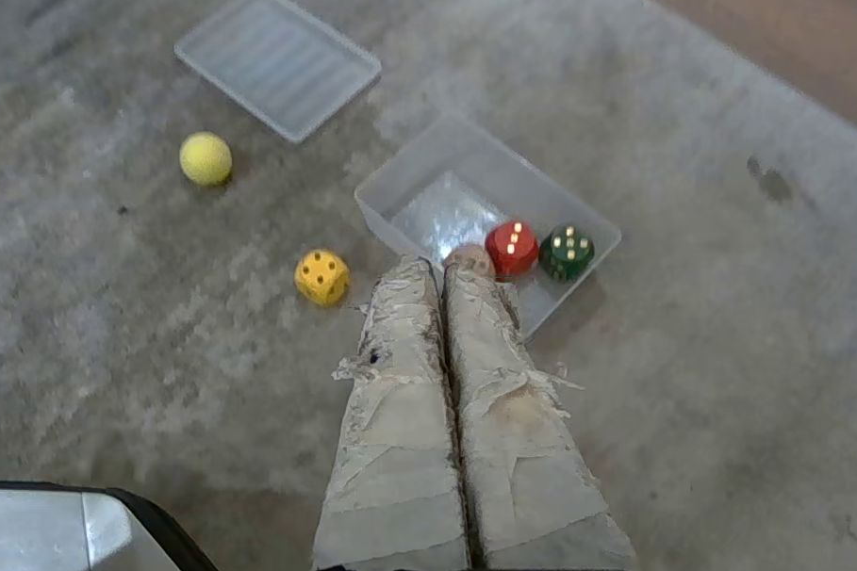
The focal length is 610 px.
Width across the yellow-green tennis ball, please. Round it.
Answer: 7cm
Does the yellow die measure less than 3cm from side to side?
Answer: no
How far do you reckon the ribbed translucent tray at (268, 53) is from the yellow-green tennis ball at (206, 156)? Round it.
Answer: 24cm
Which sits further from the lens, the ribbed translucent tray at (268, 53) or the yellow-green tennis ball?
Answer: the ribbed translucent tray
